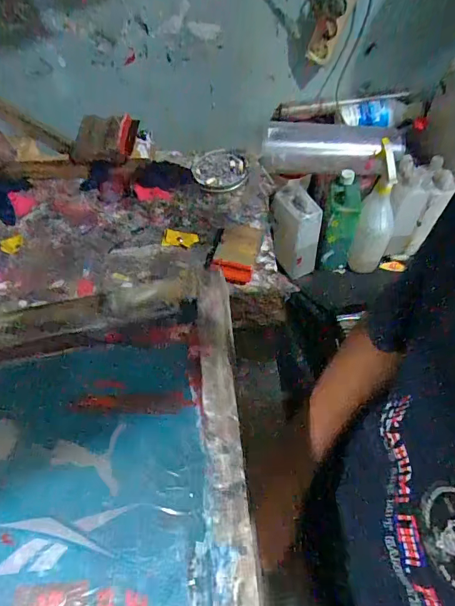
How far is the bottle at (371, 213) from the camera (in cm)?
88.5
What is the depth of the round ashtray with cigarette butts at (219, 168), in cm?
75.0
